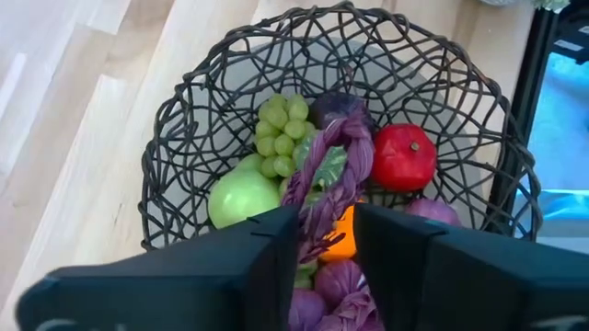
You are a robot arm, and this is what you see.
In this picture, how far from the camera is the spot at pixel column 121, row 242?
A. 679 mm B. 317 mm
B

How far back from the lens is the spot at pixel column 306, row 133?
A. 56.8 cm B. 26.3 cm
B

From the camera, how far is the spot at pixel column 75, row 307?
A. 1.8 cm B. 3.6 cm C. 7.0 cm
B

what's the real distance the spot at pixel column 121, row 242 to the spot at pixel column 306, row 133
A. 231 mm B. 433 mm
A

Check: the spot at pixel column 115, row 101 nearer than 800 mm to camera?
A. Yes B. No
A

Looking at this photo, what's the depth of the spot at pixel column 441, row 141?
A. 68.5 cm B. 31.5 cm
B

